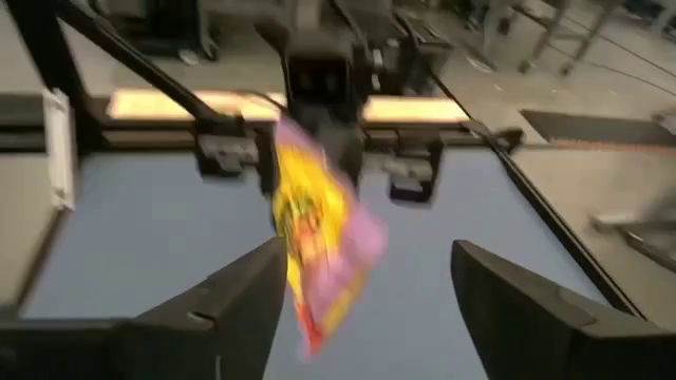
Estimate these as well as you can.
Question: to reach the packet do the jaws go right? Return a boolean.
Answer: False

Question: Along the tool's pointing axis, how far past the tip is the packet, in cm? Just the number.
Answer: 3.5

